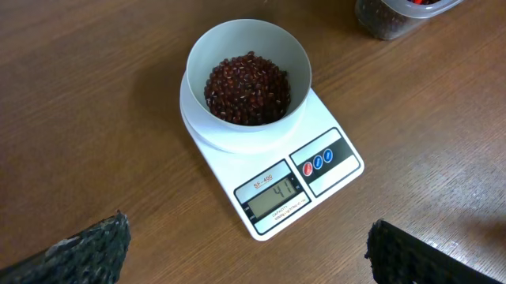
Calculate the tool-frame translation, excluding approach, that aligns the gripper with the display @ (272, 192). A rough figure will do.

The alignment correction needed for the display @ (272, 192) in gripper coordinates is 2 cm to the right and 10 cm down.

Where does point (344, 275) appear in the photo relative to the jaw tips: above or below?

Point (344, 275) appears below the jaw tips in the photo.

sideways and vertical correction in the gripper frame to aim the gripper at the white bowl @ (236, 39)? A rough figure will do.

Go 2 cm to the left and 5 cm up.

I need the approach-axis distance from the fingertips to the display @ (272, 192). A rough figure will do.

The display @ (272, 192) is 15 cm ahead.

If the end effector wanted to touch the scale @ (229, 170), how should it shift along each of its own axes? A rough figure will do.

The hand-frame displacement from the fingertips to the scale @ (229, 170) is 3 cm to the left, 8 cm down and 16 cm forward.

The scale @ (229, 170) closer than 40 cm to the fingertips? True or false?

true

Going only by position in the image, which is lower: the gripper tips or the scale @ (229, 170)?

In the image, the gripper tips appear lower than the scale @ (229, 170).

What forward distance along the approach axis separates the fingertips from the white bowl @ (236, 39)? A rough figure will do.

The white bowl @ (236, 39) is 23 cm ahead.

